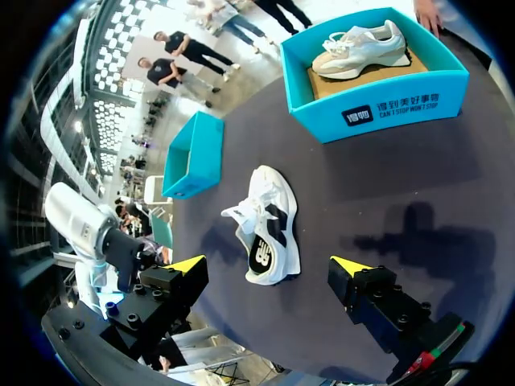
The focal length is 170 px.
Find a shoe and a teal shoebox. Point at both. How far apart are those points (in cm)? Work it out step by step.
Shoe: pixel (263, 216), depth ≈ 34.8 cm
Teal shoebox: pixel (385, 108), depth ≈ 21.9 cm
Offset across the image ≈ 29.5 cm
Depth offset = 34.8 - 21.9 = 12.9 cm
Straight-line distance = √(offset across the image² + depth offset²) = √(29.5² + 12.9²) = 32.2 cm
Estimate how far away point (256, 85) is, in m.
1.906
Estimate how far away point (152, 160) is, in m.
4.919
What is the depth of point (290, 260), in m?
0.360
